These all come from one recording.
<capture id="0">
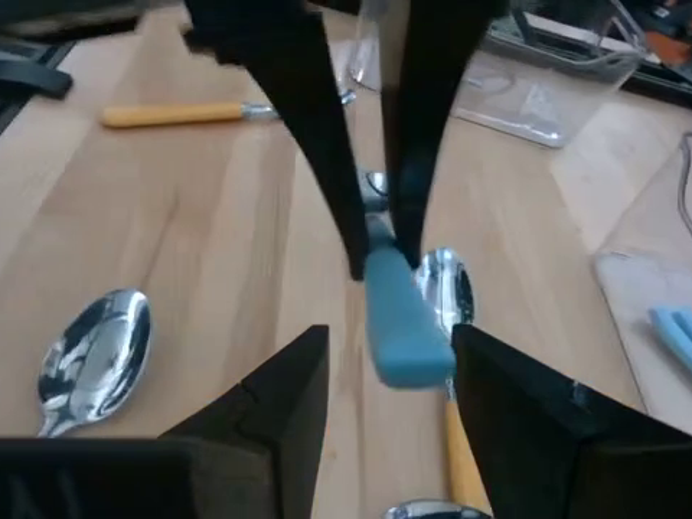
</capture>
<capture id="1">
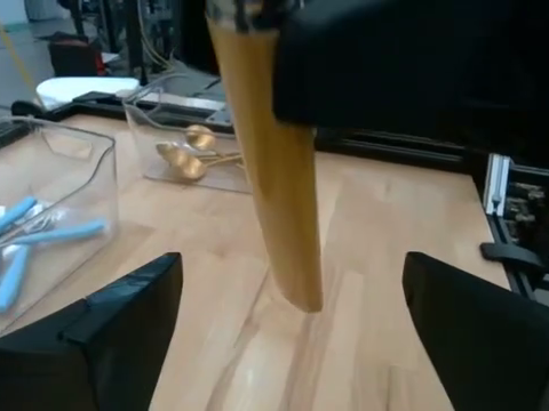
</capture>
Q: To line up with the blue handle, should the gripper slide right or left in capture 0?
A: Right.
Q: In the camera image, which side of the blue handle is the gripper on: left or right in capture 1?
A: Right.
